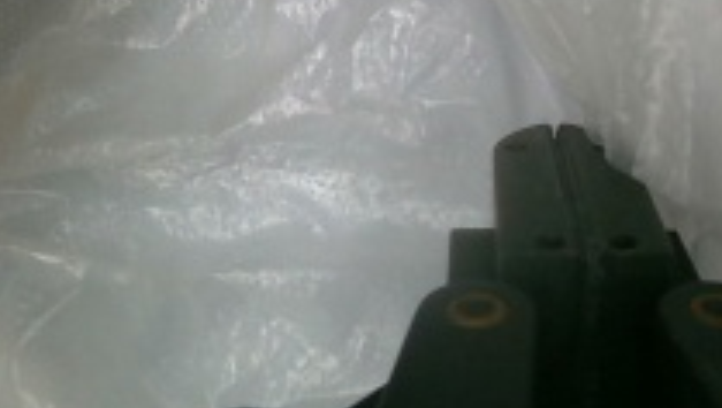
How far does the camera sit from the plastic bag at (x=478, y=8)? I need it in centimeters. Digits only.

11.1

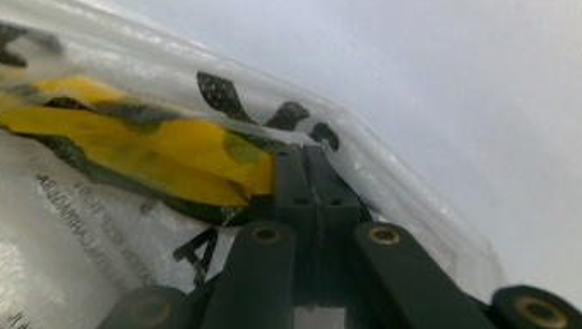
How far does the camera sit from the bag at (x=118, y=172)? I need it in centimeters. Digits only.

9.1

